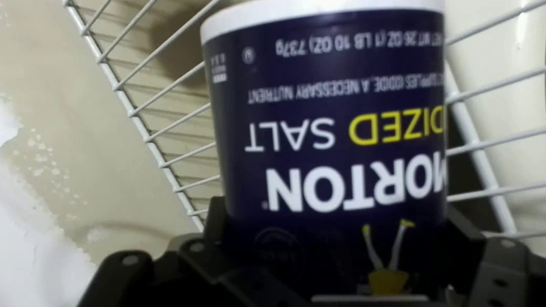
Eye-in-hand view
**Question:** Is the salt cellar @ 331,104 more remote from the camera than the spot at pixel 516,146?
**Answer:** No.

**Question:** What is the direct line distance between the salt cellar @ 331,104 and the spot at pixel 63,85?
**Answer:** Approximately 29.8 cm.

**Question:** Which is nearer to the camera, would you say: the spot at pixel 436,189 or the spot at pixel 63,85?
**Answer:** The spot at pixel 436,189.

**Question:** Distance to the spot at pixel 192,119 exceeds distance to the spot at pixel 134,240 by how much?
**Answer:** Approximately 6.7 cm.

**Question:** Depth to the spot at pixel 304,132, please.
**Answer:** Approximately 10.9 cm.

**Question:** How far off is the spot at pixel 31,58 from whoever took this picture?
**Answer:** Approximately 31.3 cm.

**Question:** What's the length of the vector from the spot at pixel 304,132 to the spot at pixel 436,189?
**Answer:** Approximately 4.8 cm.

